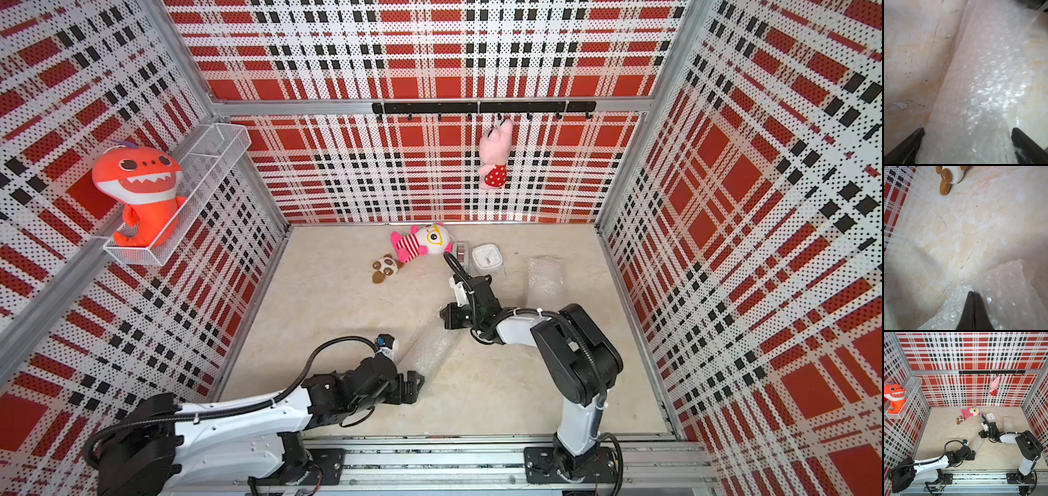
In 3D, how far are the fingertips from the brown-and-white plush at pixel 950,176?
Around 234 mm, I'd say.
